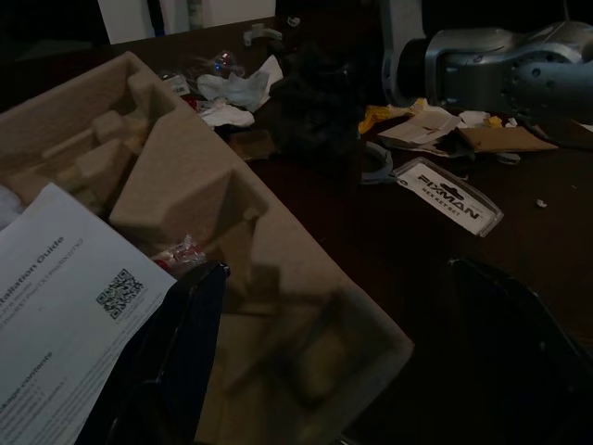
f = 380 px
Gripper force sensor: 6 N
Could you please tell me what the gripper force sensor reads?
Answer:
6 N
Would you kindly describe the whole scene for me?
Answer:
A dark tabletop holds a molded, cardboard-coloured packaging tray with a printed installation guide lying over its left side. Behind it are scattered scraps of paper, plastic and other packaging, along with a label reading PIXMAN. Dark gripper fingers show at the bottom, and part of a grey robot arm reaches in from the upper right.
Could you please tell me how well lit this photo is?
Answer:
Quite dim and dark overall.
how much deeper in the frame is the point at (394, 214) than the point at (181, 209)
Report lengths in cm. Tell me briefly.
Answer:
Roughly 16.0 centimetres farther from the camera.
